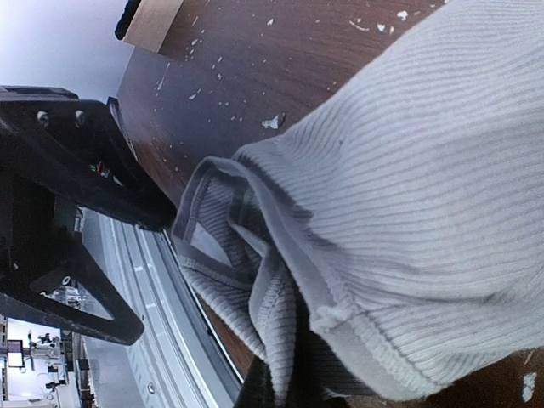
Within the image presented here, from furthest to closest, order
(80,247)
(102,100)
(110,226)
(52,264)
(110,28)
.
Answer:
(102,100)
(110,28)
(110,226)
(80,247)
(52,264)

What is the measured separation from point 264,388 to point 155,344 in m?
0.172

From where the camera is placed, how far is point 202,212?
0.105m

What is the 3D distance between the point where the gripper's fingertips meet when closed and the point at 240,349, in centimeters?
3.5

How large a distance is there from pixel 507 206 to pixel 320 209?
0.162ft

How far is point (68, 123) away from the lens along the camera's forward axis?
0.100m

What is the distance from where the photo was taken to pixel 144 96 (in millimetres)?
318

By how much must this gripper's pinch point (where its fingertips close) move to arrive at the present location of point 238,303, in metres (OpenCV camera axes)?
(-0.014, -0.021, 0.000)

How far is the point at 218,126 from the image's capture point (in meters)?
0.162

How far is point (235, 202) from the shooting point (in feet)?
0.346

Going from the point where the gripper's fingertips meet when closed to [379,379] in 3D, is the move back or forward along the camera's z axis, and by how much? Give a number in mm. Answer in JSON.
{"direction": "back", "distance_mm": 49}

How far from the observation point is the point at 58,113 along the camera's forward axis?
0.093 m

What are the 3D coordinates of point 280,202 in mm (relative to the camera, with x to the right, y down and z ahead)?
(2, 0, 91)

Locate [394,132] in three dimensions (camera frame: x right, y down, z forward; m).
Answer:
(0.027, -0.016, 0.060)

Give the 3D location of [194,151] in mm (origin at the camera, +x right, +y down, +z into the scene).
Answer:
(-53, -32, 180)

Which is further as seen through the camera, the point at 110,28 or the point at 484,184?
the point at 110,28

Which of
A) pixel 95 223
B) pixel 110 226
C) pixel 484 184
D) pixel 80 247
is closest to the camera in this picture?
pixel 484 184

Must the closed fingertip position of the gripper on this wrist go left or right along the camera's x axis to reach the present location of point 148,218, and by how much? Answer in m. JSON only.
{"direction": "left", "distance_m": 0.046}

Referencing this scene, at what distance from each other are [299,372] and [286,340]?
1.0cm

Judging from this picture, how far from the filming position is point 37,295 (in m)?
0.096

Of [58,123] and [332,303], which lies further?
[58,123]

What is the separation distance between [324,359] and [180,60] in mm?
264

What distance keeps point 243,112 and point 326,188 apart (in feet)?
0.274

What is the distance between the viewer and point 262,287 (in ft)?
0.282

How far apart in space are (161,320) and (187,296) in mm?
28

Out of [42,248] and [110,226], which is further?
[110,226]

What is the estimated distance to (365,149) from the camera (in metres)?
0.067
